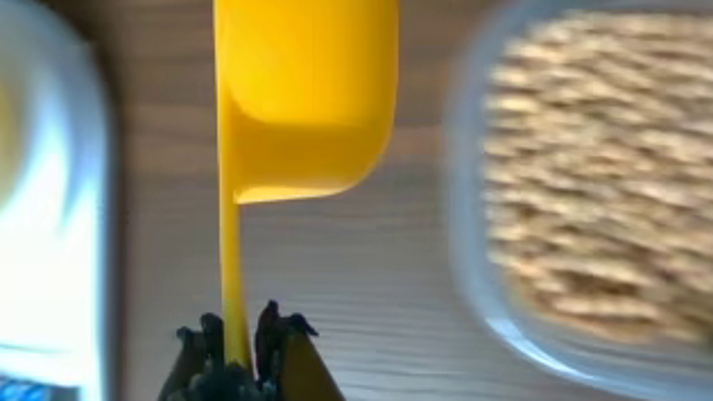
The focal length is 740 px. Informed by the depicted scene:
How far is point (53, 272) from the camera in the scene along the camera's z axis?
306 millimetres

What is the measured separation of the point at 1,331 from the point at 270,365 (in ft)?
0.908

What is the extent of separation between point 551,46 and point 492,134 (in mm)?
31

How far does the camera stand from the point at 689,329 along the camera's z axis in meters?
0.228

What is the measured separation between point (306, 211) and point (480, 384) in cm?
9.2

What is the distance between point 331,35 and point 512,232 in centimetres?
13.0

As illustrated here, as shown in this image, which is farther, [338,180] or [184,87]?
[184,87]

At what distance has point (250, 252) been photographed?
12.27 inches

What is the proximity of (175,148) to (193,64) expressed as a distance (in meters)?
0.038

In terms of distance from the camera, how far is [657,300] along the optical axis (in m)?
0.230

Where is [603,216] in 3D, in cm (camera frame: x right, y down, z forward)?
(7.0, 0.4, 23.1)

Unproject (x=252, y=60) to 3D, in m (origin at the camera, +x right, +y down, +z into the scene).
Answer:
(-0.016, -0.021, 0.108)

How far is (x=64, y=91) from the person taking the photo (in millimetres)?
290

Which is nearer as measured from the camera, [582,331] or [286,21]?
[286,21]

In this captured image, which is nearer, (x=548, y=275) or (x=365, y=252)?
(x=548, y=275)

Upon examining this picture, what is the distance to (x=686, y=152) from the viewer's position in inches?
9.12

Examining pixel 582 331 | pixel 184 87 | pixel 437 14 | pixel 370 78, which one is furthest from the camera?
pixel 184 87

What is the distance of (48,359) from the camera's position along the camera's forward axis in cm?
31.2

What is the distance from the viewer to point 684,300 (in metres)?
0.230

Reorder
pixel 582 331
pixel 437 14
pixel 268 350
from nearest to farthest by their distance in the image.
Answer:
pixel 268 350 → pixel 582 331 → pixel 437 14

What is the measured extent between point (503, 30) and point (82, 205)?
0.187 m

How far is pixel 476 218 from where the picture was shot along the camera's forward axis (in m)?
0.220

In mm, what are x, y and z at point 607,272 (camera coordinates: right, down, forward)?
(70, 20, 230)
